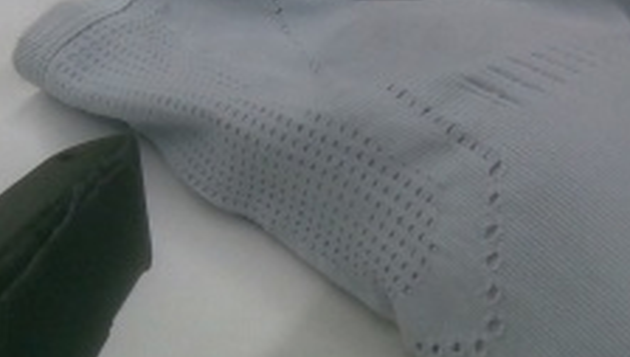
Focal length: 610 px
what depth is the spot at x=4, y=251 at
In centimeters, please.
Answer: 7 cm or so.
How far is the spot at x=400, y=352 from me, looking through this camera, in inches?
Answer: Roughly 6 in from the viewpoint.
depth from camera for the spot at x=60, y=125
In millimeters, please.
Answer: I'd say 203 mm.
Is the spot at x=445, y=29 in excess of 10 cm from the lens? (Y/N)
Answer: Y.
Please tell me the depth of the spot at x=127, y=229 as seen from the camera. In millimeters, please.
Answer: 86 mm or so.
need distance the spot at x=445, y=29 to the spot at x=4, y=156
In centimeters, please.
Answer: Looks like 14 cm.
